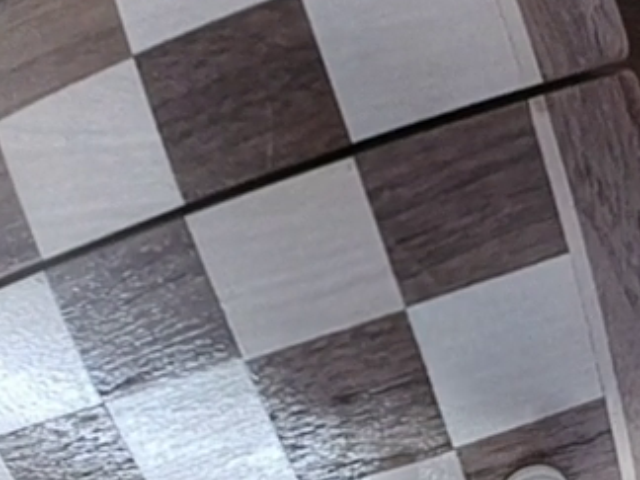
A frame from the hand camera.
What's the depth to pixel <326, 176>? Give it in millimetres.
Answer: Approx. 113 mm
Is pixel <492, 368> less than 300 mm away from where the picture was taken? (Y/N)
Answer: Y
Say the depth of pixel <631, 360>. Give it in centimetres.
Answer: Approx. 11.5 cm
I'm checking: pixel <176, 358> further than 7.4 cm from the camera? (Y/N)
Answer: Y
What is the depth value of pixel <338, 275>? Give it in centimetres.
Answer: Approx. 11.6 cm
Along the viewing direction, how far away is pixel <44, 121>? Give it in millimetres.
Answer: Approx. 114 mm
